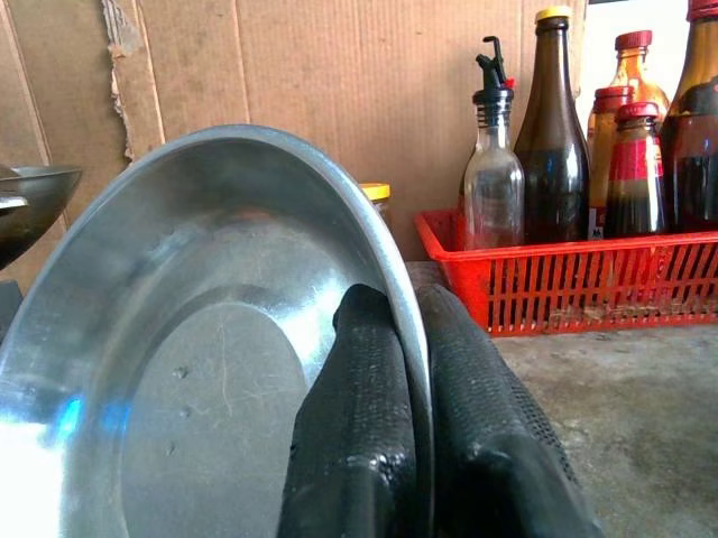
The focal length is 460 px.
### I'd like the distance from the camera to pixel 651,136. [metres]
0.366 metres.

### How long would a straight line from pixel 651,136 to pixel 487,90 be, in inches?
5.4 inches.

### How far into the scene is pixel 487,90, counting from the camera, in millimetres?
367 millimetres.

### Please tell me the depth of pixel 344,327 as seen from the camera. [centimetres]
7.5 centimetres.

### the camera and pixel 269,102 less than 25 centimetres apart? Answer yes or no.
No.

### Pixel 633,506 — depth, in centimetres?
19.5 centimetres.

